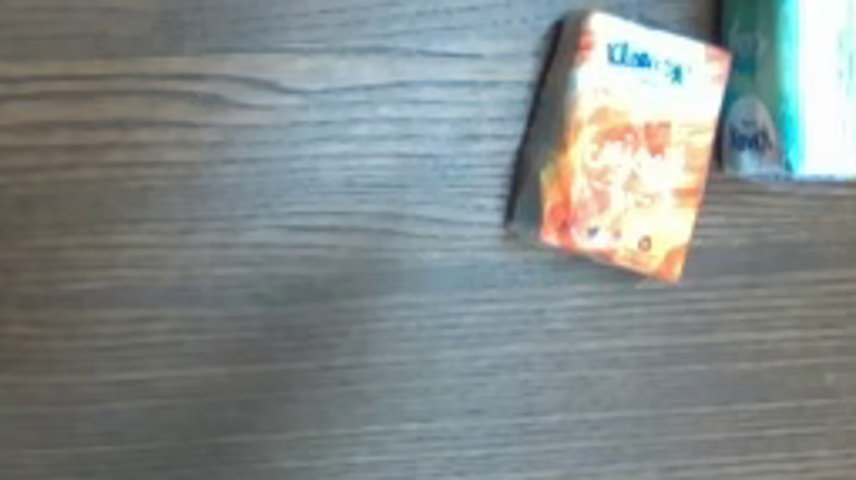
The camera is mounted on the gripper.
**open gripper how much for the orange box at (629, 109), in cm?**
It's about 5.5cm across.

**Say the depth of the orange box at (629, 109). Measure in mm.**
Close to 336mm.

